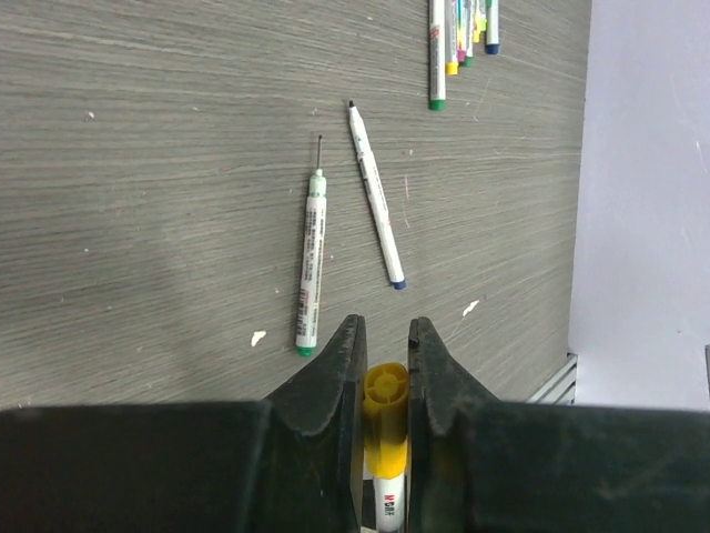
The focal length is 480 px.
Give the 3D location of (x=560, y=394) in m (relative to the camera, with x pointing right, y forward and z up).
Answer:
(0.289, 0.650, -0.180)

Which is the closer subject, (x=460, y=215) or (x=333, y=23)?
(x=333, y=23)

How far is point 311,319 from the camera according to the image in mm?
277

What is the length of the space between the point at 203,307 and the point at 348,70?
0.161 m

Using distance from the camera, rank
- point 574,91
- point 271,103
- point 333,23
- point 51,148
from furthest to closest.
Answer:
point 574,91
point 333,23
point 271,103
point 51,148

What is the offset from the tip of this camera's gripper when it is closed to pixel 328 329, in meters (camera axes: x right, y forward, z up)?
(-0.025, 0.155, -0.021)

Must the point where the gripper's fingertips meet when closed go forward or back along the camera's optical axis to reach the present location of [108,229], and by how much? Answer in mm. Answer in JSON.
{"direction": "forward", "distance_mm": 54}

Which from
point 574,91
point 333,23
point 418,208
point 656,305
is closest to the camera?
point 333,23

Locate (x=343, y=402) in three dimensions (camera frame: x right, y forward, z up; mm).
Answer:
(-2, 83, -24)

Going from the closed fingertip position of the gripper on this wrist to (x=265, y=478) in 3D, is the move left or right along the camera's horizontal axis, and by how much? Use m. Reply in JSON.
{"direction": "left", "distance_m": 0.017}

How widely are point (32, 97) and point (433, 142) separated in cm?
25.4

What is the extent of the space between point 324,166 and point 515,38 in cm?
27.1

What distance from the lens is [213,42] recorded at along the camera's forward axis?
225mm

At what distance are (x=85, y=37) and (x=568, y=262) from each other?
0.584 m

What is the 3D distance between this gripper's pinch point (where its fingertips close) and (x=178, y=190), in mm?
126

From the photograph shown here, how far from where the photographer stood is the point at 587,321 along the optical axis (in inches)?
26.21

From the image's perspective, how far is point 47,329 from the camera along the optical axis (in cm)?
19.2

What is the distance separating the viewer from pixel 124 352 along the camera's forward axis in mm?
214

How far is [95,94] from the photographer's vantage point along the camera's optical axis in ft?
0.634

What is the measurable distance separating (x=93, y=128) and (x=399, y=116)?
194 mm

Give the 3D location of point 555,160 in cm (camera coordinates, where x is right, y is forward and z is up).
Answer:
(23.3, 54.0, 12.3)

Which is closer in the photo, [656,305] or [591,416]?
[591,416]

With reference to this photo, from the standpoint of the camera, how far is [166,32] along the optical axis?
21.0cm

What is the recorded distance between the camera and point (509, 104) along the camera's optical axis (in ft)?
1.447

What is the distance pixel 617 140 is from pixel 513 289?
0.268 metres

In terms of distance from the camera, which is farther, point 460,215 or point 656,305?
point 656,305

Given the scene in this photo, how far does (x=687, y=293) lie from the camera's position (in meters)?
0.570
